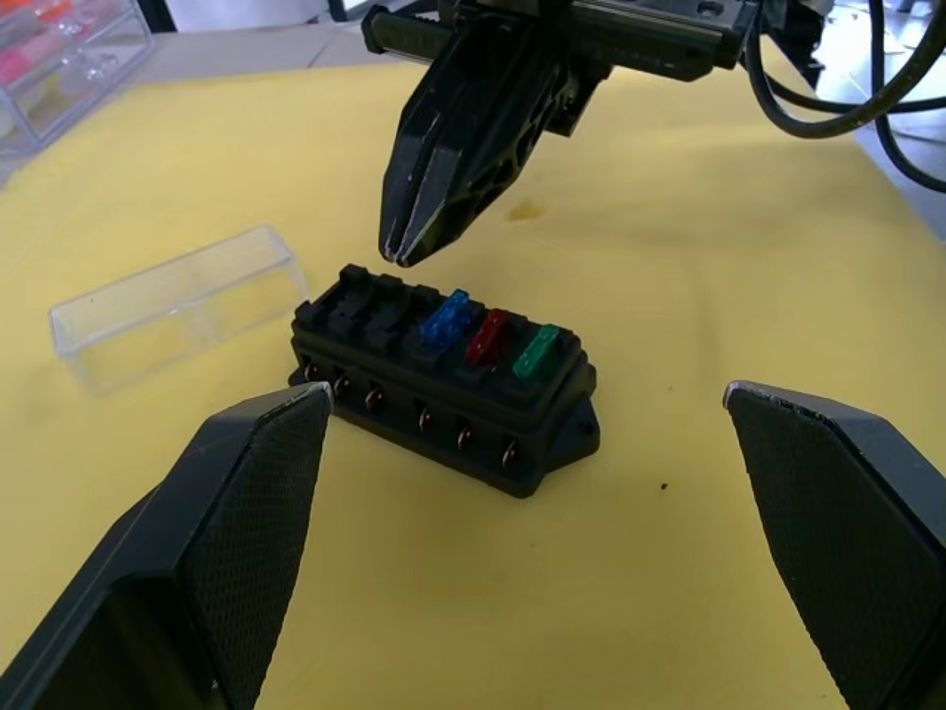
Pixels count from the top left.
<question>For the fuse box at (x=442, y=377), is its width over 8 centimetres? (yes/no)</question>
<answer>No</answer>
<question>Need to know how long the fuse box at (x=442, y=377) is before moving on. Use centimetres.</question>
<answer>10.0</answer>
